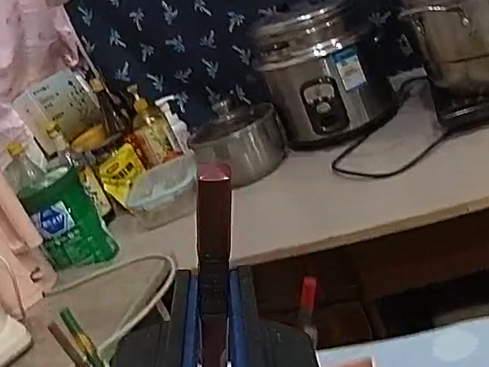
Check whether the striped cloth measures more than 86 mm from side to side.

No striped cloth in view, so I can't say.

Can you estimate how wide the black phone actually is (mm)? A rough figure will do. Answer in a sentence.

I can't find the black phone in this picture.

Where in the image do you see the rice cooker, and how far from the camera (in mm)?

[320, 87], 950 mm

